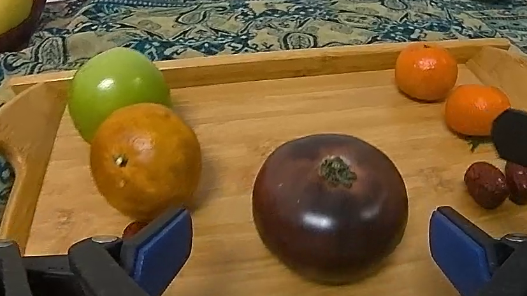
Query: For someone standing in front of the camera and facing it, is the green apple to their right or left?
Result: Right
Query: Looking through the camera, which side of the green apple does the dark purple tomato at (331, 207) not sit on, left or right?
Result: Left
